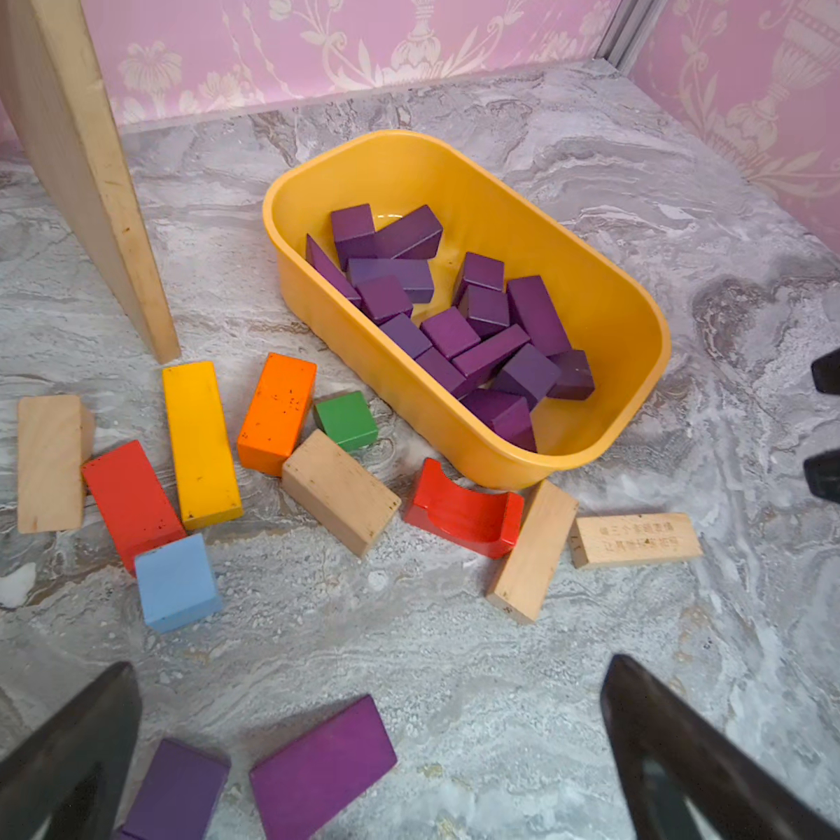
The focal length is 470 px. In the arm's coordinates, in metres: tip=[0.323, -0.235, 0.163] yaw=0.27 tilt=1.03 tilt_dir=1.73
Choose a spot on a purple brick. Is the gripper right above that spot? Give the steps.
Purple brick: at (315, 777)
Going straight down, the gripper lands at: (316, 705)
Gap right in the picture ~ -0.001 m
Gap up in the picture ~ -0.025 m
Picture right, in the arm's axes = (cos(yaw), sin(yaw)) = (cos(0.27), sin(0.27)) = (0.964, 0.267)
Picture up, in the arm's axes = (-sin(yaw), cos(yaw)) = (-0.267, 0.964)
Move = gap right * picture right + gap up * picture up = -0.001 * (0.964, 0.267) + (-0.025) * (-0.267, 0.964) = (0.006, -0.024) m
Goal = tip + move = (0.323, -0.235) + (0.006, -0.024) = (0.329, -0.259) m
Length of the move = sqrt(0.006**2 + (-0.024)**2) = 0.025 m
Lined up (within 0.02 m)? 0.025 >= 0.02, so no
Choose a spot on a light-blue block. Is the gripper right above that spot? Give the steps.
Light-blue block: at (175, 579)
Going straight down, the gripper lands at: (316, 705)
Gap right in the picture ~ -0.068 m
Gap up in the picture ~ 0.045 m
Picture right, in the arm's axes = (cos(yaw), sin(yaw)) = (cos(0.27), sin(0.27)) = (0.964, 0.267)
Picture up, in the arm's axes = (-sin(yaw), cos(yaw)) = (-0.267, 0.964)
Move = gap right * picture right + gap up * picture up = -0.068 * (0.964, 0.267) + 0.045 * (-0.267, 0.964) = (-0.078, 0.025) m
Goal = tip + move = (0.323, -0.235) + (-0.078, 0.025) = (0.245, -0.210) m
Length of the move = sqrt((-0.078)**2 + 0.025**2) = 0.082 m
Lined up (within 0.02 m)? 0.082 >= 0.02, so no
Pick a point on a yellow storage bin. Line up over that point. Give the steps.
Yellow storage bin: at (394, 170)
Going straight down, the gripper lands at: (316, 705)
Gap right in the picture ~ 0.036 m
Gap up in the picture ~ 0.325 m
Picture right, in the arm's axes = (cos(yaw), sin(yaw)) = (cos(0.27), sin(0.27)) = (0.964, 0.267)
Picture up, in the arm's axes = (-sin(yaw), cos(yaw)) = (-0.267, 0.964)
Move = gap right * picture right + gap up * picture up = 0.036 * (0.964, 0.267) + 0.325 * (-0.267, 0.964) = (-0.052, 0.323) m
Goal = tip + move = (0.323, -0.235) + (-0.052, 0.323) = (0.271, 0.088) m
Length of the move = sqrt((-0.052)**2 + 0.323**2) = 0.327 m
Lined up before moving (within 0.02 m)? 0.327 >= 0.02, so no
